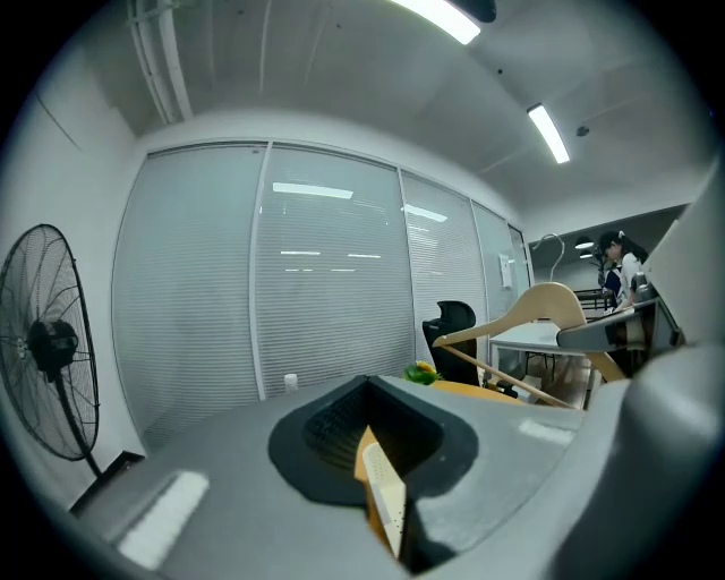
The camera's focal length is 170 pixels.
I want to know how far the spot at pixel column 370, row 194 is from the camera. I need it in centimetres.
Roughly 118.7cm.
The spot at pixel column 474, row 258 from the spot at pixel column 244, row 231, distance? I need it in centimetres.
Roughly 200.6cm.
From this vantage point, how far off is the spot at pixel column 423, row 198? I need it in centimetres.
Roughly 139.3cm.
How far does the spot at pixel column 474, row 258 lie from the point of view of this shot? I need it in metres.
Roughly 1.599m.
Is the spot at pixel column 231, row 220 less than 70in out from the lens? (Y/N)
Y.
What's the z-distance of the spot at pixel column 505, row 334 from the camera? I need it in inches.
Roughly 53.7in.
